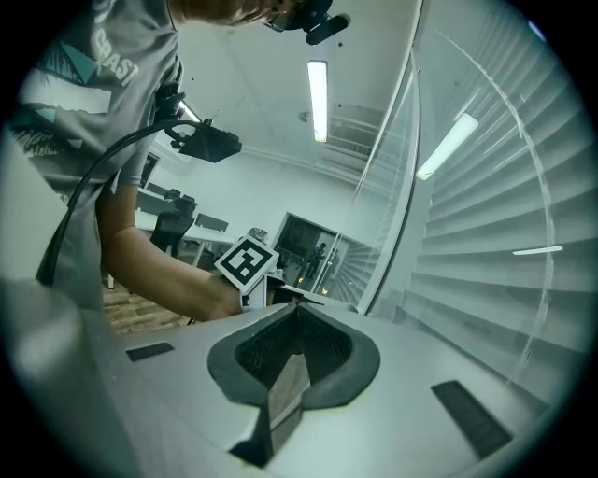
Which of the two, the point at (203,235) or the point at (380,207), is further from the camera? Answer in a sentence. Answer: The more distant is the point at (203,235).
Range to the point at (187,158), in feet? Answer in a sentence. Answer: The camera is 11.4 feet from the point at (187,158).
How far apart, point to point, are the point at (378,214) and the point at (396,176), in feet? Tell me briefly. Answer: 0.5 feet or so.
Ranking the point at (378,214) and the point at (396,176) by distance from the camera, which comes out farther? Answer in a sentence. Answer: I'd go with the point at (378,214).
